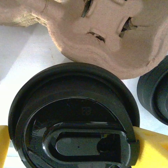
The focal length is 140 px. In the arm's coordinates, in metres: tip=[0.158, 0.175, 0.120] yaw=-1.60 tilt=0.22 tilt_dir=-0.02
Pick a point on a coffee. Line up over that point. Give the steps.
Coffee: pixel (74, 115)
Spot straight below the gripper: (68, 133)
Offset right in the picture ≈ 0.003 m
Offset up in the picture ≈ 0.020 m
Picture right, in the arm's axes = (cos(yaw), sin(yaw)) = (cos(-1.60), sin(-1.60)) = (-0.029, -1.000)
Picture up, in the arm's axes = (-sin(yaw), cos(yaw)) = (1.000, -0.029)
Move = offset right · picture right + offset up · picture up = 0.003 · (-0.029, -1.000) + 0.020 · (1.000, -0.029) = (0.020, -0.004) m
Target = tip + move = (0.158, 0.175) + (0.020, -0.004) = (0.178, 0.171) m
Length of the move = √(0.020² + (-0.004)²) = 0.02040 m
Lined up to begin with (within 0.02 m)? 0.02040 ≥ 0.02, so no
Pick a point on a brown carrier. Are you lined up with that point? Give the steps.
Brown carrier: pixel (102, 35)
Spot straight below the gripper: (68, 133)
Offset right in the picture ≈ 0.034 m
Offset up in the picture ≈ 0.070 m
Picture right, in the arm's axes = (cos(yaw), sin(yaw)) = (cos(-1.60), sin(-1.60)) = (-0.029, -1.000)
Picture up, in the arm's axes = (-sin(yaw), cos(yaw)) = (1.000, -0.029)
Move = offset right · picture right + offset up · picture up = 0.034 · (-0.029, -1.000) + 0.070 · (1.000, -0.029) = (0.069, -0.036) m
Target = tip + move = (0.158, 0.175) + (0.069, -0.036) = (0.227, 0.139) m
Length of the move = √(0.069² + (-0.036)²) = 0.078 m
Lined up (within 0.02 m)? 0.078 ≥ 0.02, so no
